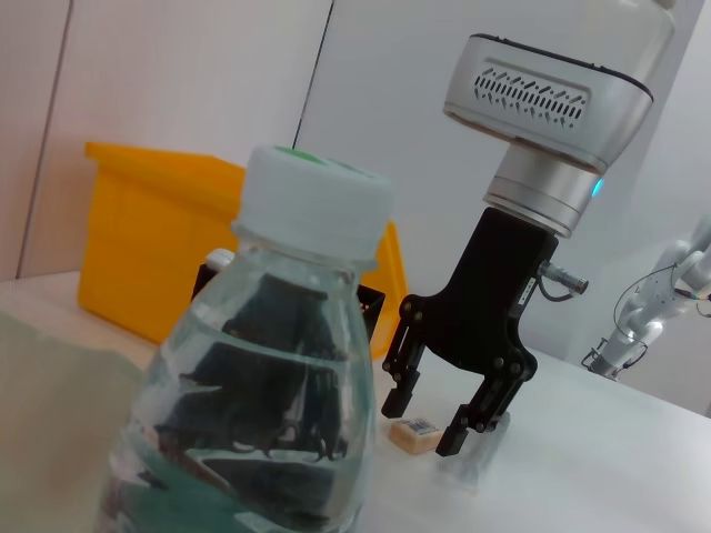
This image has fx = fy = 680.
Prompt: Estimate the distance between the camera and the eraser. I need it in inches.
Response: 17.2

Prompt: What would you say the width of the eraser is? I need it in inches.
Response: 1.3

